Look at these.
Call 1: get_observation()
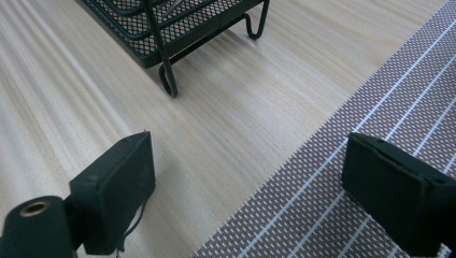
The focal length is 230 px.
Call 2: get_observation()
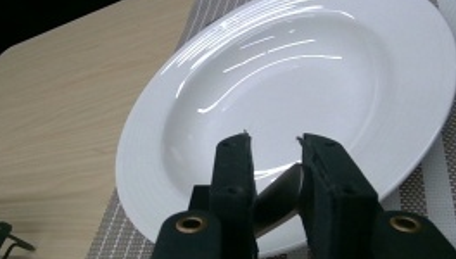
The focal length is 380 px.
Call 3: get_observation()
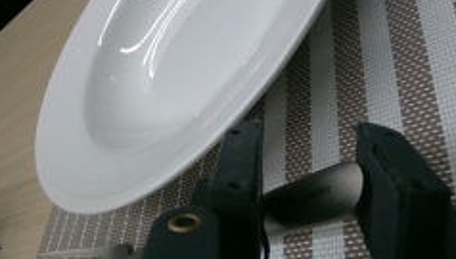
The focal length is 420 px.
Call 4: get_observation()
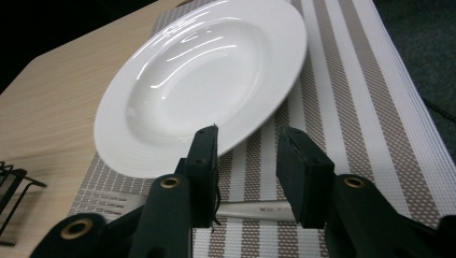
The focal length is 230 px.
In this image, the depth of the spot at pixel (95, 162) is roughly 0.256 m.
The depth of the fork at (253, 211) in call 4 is 0.149 m.
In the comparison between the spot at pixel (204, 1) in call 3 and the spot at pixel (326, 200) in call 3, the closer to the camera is the spot at pixel (326, 200) in call 3.
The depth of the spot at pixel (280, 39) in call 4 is 0.190 m.
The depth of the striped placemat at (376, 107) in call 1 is 0.118 m.
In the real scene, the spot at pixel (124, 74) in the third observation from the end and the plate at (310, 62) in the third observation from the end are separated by 0.228 m, point to point.
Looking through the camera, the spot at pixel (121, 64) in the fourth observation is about 0.373 m away.
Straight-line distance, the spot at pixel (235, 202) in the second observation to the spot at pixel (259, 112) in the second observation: 0.190 m.
